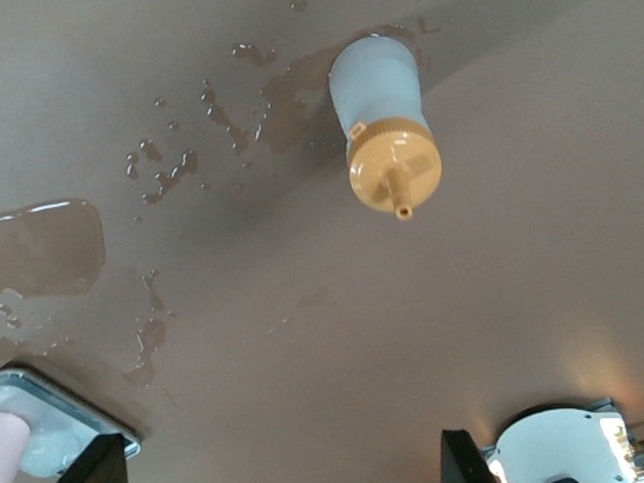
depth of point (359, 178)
It's roughly 310 mm from the lens.
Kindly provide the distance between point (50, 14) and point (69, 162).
Close to 127 mm.
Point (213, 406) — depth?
683 mm.
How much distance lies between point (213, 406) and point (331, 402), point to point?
It's about 152 mm.
